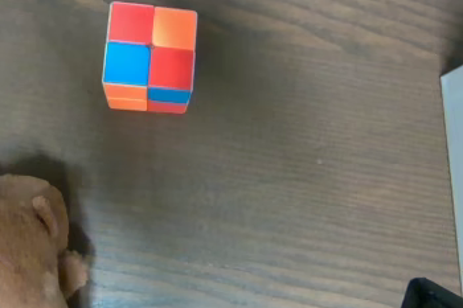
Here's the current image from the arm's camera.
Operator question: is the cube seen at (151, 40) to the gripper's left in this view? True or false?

True

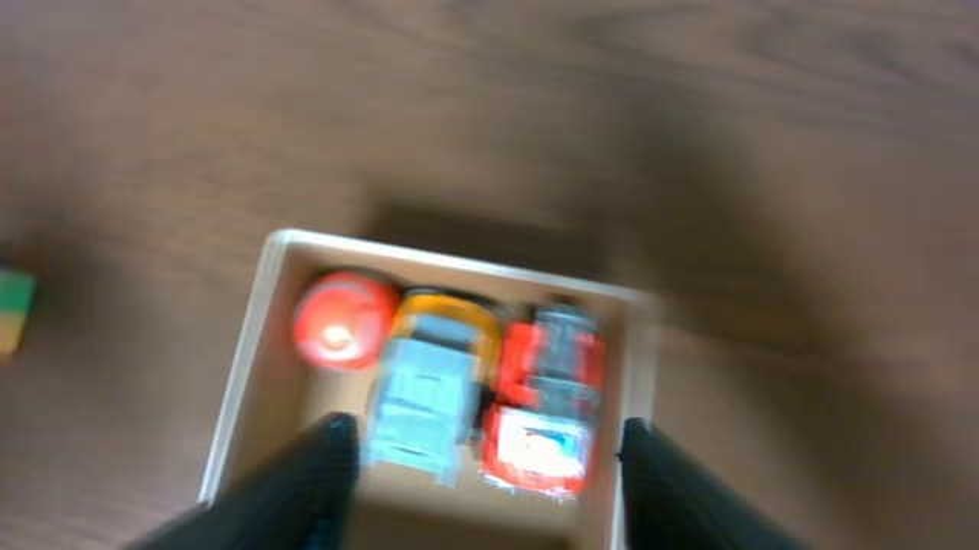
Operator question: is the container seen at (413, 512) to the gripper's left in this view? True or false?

True

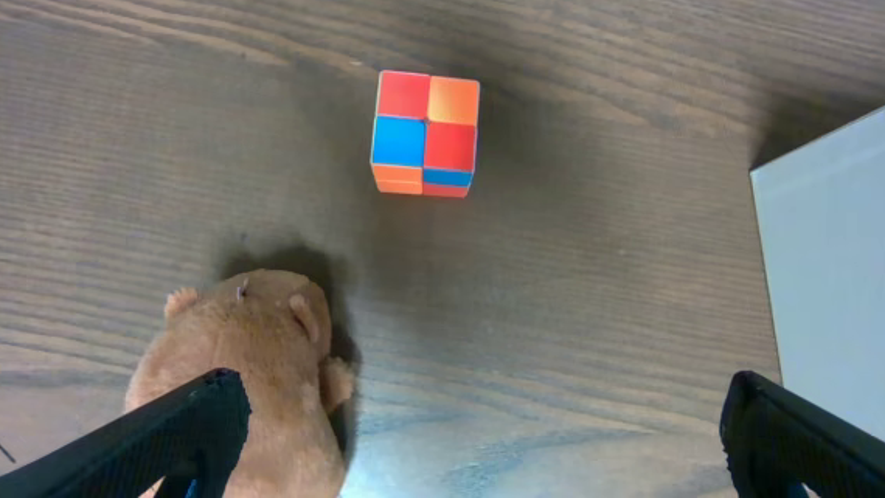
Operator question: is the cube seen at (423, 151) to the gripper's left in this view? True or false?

True

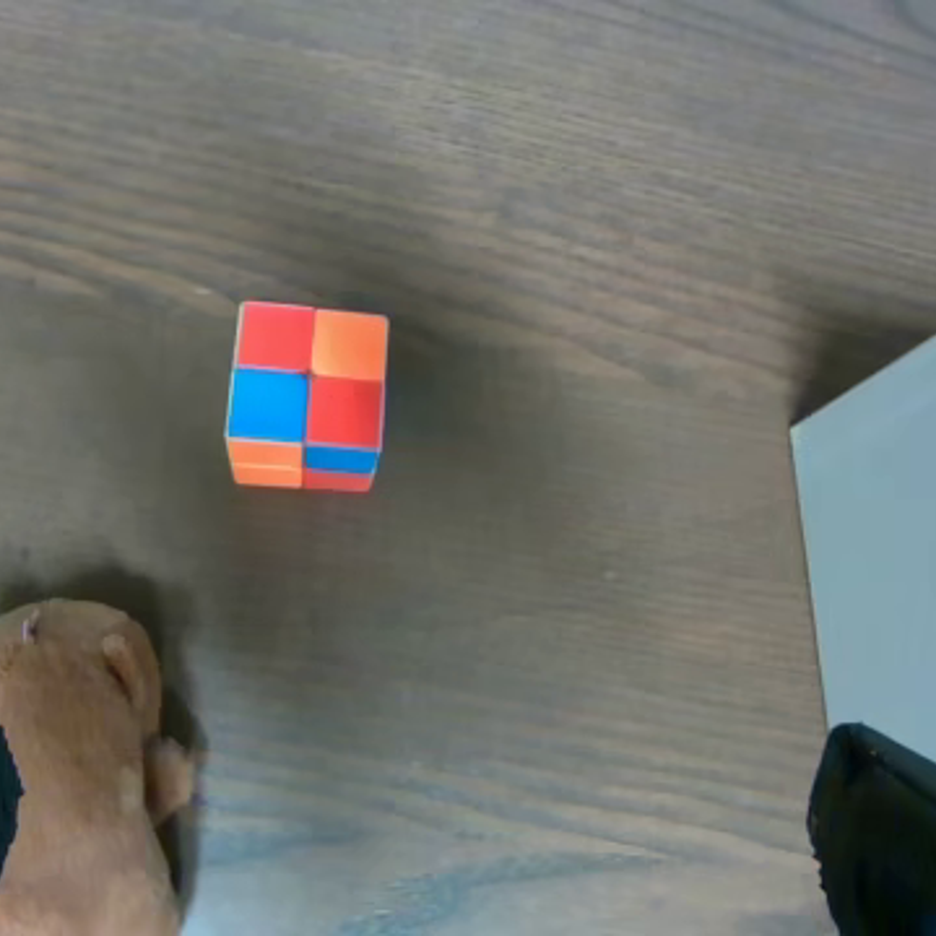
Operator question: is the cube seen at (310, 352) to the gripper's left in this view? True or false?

True

